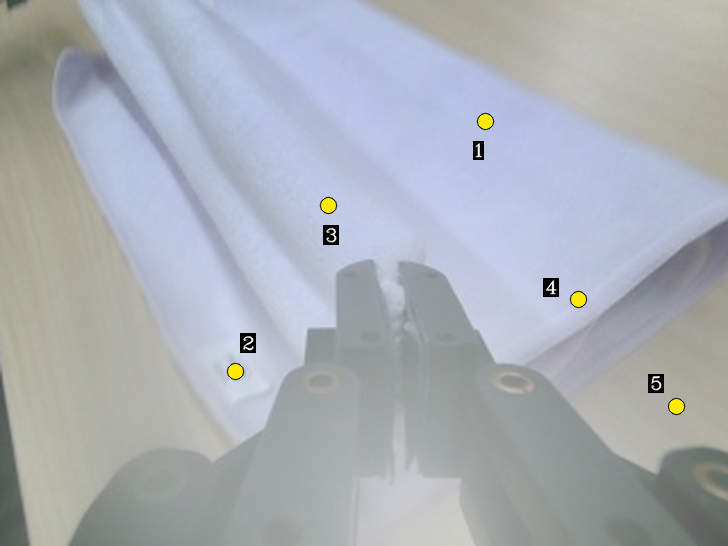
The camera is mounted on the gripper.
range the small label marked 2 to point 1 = 14.8 cm.
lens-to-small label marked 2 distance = 18.4 cm.
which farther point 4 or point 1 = Point 1.
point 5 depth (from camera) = 16.2 cm.
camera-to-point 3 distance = 15.3 cm.
